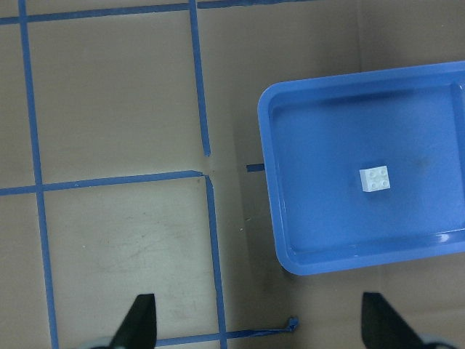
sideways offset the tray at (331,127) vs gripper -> The side-to-side move that centers the gripper on the tray is 13.0 cm to the right.
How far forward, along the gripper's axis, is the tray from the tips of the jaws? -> Looking down the gripper's axis, the fingertips are behind the tray by 34.2 cm.
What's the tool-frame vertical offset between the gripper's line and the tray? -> Looking through the wrist camera, the vertical separation between the gripper's forward line and the tray is 9.2 cm up.
